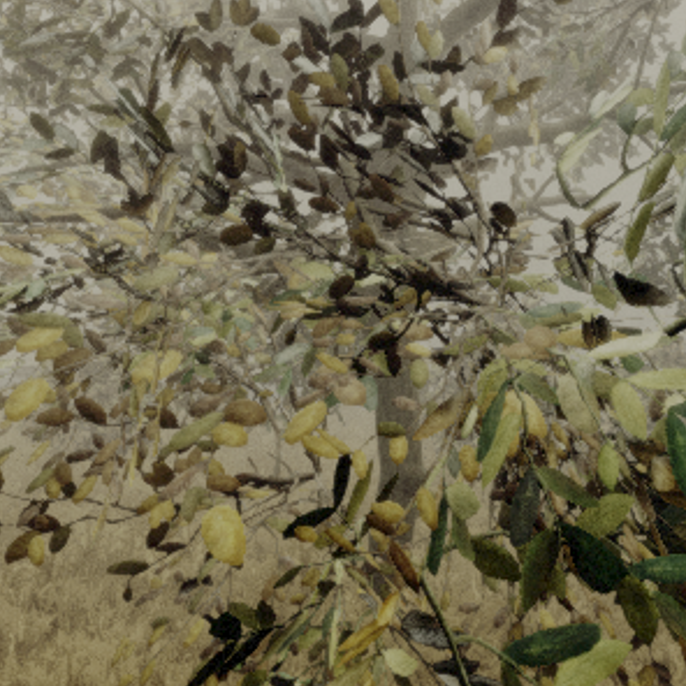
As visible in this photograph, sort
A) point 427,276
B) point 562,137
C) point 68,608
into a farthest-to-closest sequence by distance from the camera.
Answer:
point 68,608 > point 562,137 > point 427,276

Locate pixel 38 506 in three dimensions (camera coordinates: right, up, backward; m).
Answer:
(-1.17, -0.60, -3.01)

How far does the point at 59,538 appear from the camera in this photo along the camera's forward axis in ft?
10.6

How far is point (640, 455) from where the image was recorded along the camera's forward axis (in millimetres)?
2713

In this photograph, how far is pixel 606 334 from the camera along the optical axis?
1866mm

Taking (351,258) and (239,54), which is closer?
(351,258)

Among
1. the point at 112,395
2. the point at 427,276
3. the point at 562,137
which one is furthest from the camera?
the point at 112,395

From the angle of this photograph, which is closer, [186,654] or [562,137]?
[562,137]

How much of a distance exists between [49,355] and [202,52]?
164 cm

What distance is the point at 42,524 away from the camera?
294 centimetres

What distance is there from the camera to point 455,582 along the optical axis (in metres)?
8.01

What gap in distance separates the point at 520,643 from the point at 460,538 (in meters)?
0.24

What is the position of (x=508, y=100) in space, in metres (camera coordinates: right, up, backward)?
(0.75, 1.11, -3.21)

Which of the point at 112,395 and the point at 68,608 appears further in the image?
the point at 112,395

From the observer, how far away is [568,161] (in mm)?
2418

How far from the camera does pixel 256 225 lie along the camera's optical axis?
2539 millimetres

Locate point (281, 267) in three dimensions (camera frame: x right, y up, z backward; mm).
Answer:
(-314, 417, -3846)

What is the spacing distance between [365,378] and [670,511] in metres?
1.36

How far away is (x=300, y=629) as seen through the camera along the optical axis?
2.16 metres

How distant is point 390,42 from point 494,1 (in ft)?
3.73

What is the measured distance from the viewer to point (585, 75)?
250 inches

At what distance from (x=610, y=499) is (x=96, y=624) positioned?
5538mm

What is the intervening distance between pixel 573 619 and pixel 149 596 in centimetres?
177
